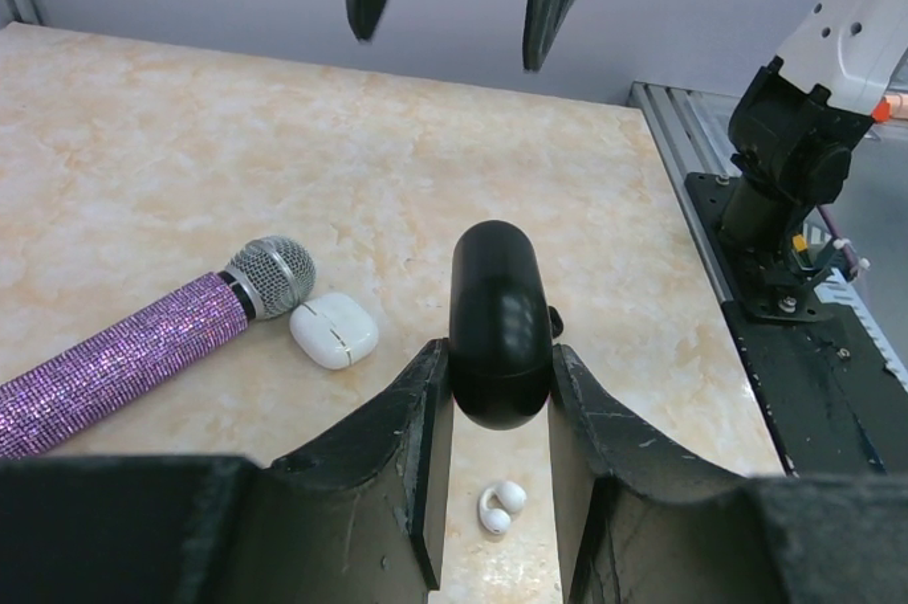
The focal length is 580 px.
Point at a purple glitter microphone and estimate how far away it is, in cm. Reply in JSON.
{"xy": [33, 411], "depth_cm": 27.2}
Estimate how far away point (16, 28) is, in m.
0.605
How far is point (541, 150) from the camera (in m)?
0.586
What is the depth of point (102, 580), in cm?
3.0
